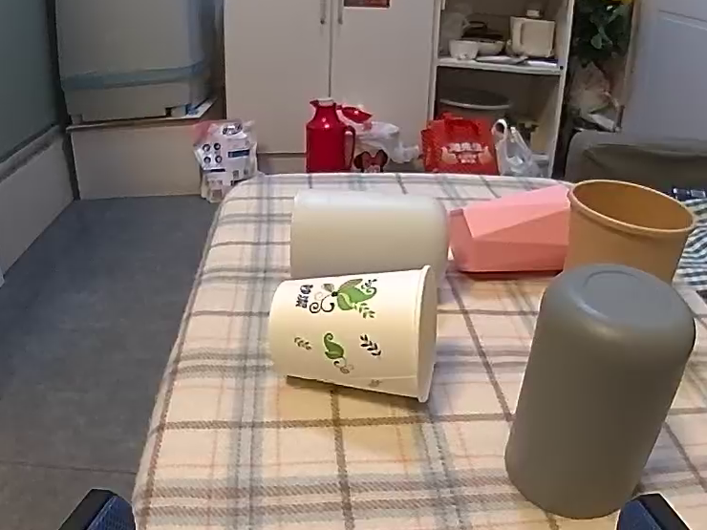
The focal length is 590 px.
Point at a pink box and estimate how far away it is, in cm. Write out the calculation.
Pixel: (506, 241)
Edges: (508, 195), (513, 276)
Size in the image = √((513 - 508)² + (276 - 195)²) = 81 px
Real size ≈ 6.1 cm
Distance from the camera = focal length × real size / size in the image = 590 × 6.1 / 81 = 44.4 cm
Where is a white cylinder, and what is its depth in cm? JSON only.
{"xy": [367, 236], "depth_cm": 37.5}
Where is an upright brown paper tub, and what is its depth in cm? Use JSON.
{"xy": [625, 230], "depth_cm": 33.0}
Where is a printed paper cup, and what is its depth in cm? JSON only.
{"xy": [353, 331], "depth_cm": 29.2}
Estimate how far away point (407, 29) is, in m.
1.76
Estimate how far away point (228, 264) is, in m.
0.44
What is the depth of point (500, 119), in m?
1.99
